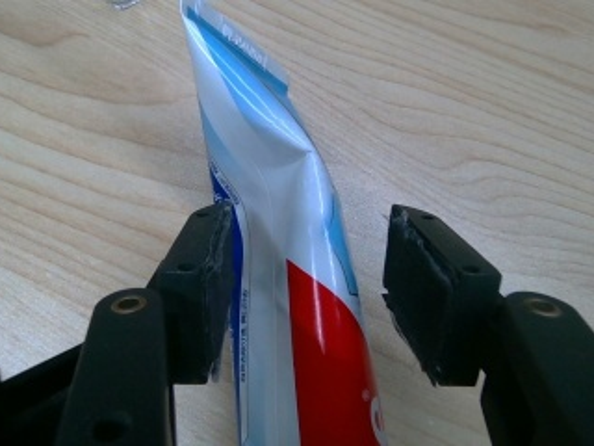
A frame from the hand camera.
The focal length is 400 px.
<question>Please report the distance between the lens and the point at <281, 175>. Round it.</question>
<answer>4 in.</answer>
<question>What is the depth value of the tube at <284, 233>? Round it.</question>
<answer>4 in from the camera.</answer>
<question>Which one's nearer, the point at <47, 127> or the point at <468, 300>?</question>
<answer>The point at <468, 300> is closer.</answer>
